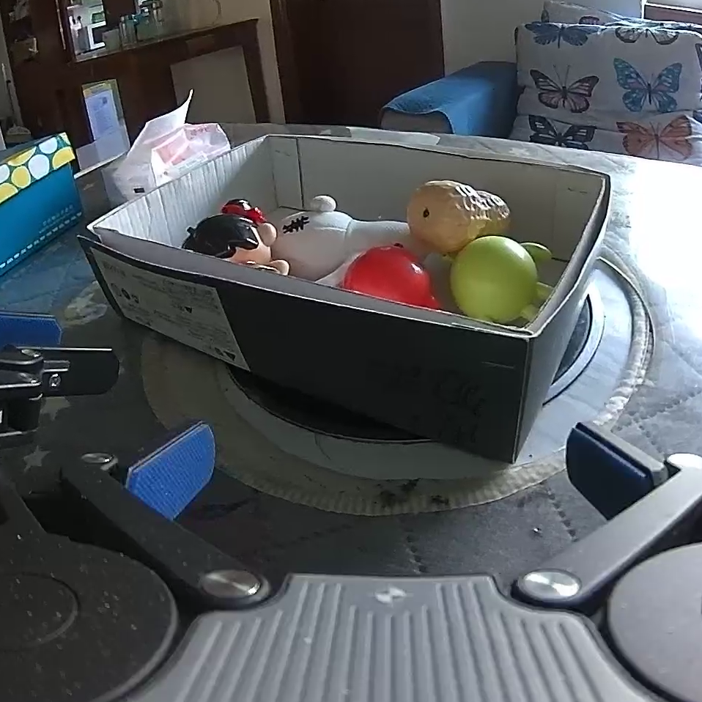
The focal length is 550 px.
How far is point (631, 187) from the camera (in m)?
0.47
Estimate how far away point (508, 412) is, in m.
0.21
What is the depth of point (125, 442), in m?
0.25
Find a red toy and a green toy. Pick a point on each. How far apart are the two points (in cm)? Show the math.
Red toy: pixel (388, 273), depth ≈ 28.3 cm
Green toy: pixel (497, 286), depth ≈ 28.5 cm
Gap across the image ≈ 5.8 cm
Depth gap = 28.5 - 28.3 = 0.2 cm
Total distance = sqrt(gap across the image^2 + depth gap^2) = sqrt(5.8^2 + 0.2^2) = 5.8 cm
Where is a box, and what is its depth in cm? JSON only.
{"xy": [456, 379], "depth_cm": 21.1}
